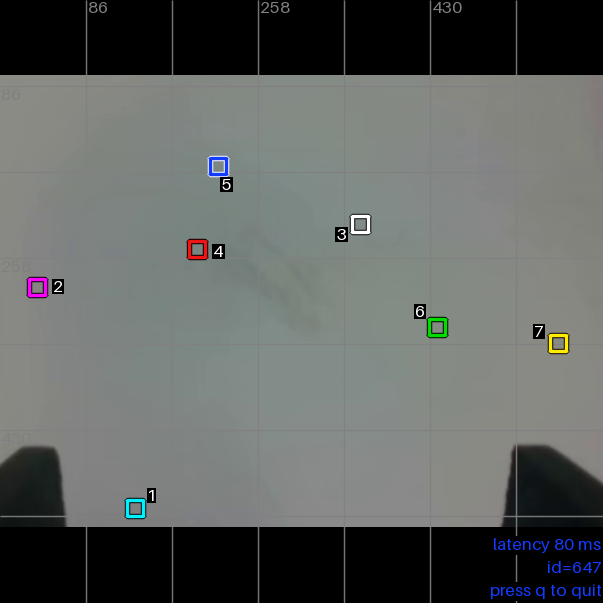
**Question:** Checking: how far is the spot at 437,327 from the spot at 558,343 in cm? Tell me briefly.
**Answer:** Straight line: 6.9 centimetres.

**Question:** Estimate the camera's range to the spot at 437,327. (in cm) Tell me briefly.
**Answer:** Depth: 37.1 centimetres.

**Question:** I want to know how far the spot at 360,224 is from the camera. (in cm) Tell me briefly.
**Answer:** Around 40.3 centimetres.

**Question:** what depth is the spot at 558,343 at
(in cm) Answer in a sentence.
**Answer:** Its depth is about 37.3 centimetres.

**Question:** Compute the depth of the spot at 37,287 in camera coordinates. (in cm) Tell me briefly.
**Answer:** Roughly 36.1 centimetres from the viewpoint.

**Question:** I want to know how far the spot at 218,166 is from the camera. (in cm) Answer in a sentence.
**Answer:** That's 41.9 centimetres.

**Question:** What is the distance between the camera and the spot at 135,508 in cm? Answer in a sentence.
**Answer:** It's 30.6 centimetres away.

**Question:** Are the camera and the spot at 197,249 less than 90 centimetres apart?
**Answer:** yes

